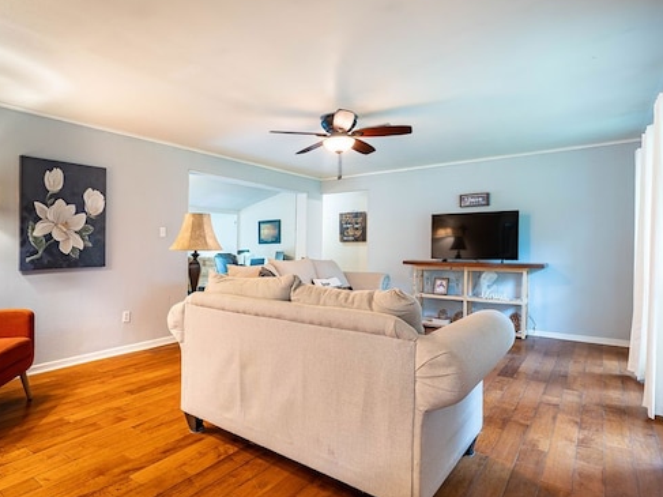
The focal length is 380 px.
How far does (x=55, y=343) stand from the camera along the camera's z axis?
329 centimetres

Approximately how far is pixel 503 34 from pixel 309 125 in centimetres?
192

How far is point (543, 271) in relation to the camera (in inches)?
198

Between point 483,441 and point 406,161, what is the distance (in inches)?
154

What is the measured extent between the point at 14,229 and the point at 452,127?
13.5 feet

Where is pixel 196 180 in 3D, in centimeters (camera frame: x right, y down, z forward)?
(-253, -127, 692)

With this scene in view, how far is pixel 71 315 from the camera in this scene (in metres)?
3.41

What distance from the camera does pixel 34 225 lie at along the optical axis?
10.3 ft

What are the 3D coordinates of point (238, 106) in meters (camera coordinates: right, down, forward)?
(-0.79, -1.19, 3.17)

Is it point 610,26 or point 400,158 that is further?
point 400,158

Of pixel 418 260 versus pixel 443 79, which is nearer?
pixel 443 79

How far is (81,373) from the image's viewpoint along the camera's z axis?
318 centimetres

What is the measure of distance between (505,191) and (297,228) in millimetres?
3216

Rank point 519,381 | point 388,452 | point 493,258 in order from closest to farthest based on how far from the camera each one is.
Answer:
point 388,452, point 519,381, point 493,258

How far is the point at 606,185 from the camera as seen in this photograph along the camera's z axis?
4.68 meters

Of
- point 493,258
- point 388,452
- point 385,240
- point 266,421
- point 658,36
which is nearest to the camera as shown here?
point 388,452

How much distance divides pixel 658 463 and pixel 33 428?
3545 millimetres

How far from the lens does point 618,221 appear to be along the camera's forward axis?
182 inches

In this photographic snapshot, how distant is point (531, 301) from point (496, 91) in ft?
10.1

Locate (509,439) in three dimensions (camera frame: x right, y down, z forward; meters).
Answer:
(1.04, 1.13, 2.36)

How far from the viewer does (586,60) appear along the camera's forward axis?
2573 millimetres

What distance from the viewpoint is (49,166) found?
3216 mm

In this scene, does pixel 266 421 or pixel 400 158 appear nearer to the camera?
pixel 266 421
